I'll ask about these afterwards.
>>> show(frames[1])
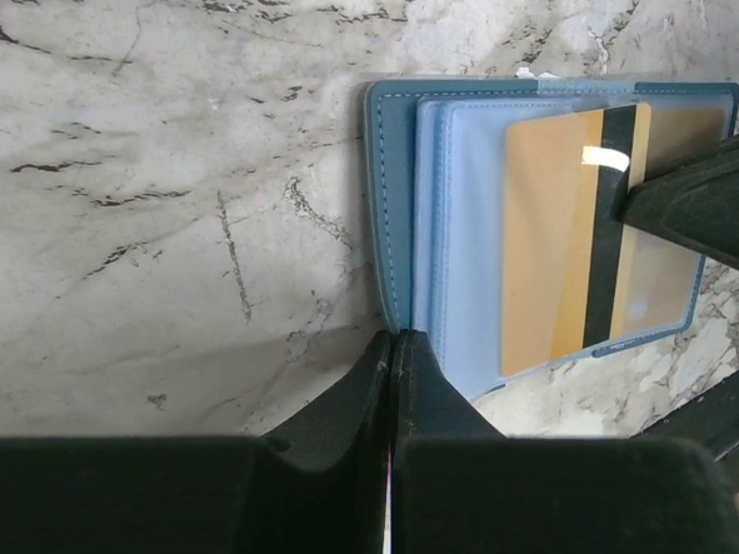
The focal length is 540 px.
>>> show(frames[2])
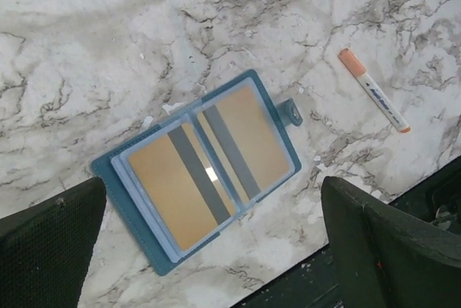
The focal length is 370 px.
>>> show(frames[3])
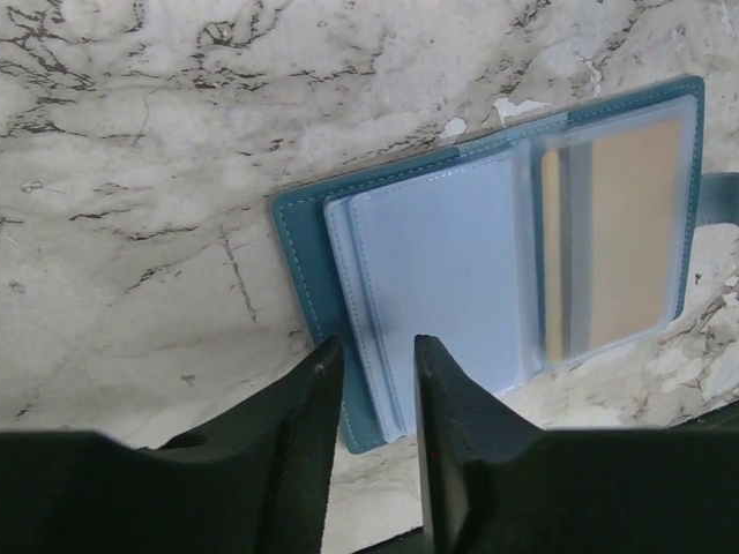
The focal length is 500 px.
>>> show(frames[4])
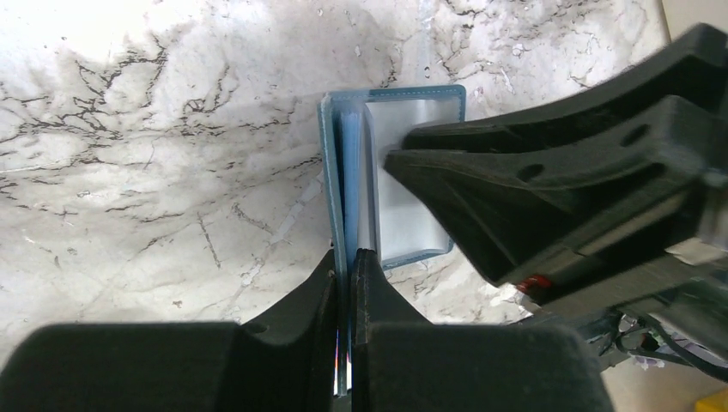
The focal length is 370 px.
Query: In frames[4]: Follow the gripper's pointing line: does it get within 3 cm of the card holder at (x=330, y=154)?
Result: No.
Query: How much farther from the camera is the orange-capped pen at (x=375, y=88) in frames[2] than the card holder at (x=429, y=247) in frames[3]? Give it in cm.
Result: 23.1 cm.
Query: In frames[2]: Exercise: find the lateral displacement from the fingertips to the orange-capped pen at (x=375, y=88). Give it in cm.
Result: Right: 16.0 cm.
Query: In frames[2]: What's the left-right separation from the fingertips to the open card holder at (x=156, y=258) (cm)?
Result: Left: 5.0 cm.
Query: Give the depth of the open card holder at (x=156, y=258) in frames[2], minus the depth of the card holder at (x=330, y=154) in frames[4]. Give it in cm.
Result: 16.8 cm.
